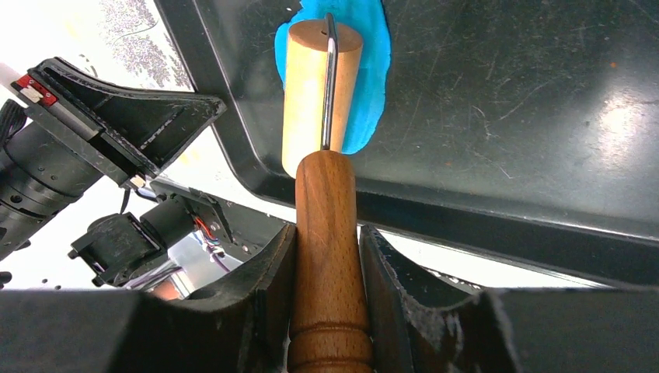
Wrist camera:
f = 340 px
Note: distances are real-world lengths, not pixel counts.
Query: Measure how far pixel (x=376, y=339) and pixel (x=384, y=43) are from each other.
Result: 15.1 centimetres.
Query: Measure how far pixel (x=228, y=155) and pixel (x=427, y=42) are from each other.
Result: 21.1 centimetres.
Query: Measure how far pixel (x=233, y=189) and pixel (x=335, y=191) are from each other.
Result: 28.9 centimetres.
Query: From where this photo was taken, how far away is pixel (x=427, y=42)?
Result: 17.2 centimetres.
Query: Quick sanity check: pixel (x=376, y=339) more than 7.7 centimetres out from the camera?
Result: Yes.
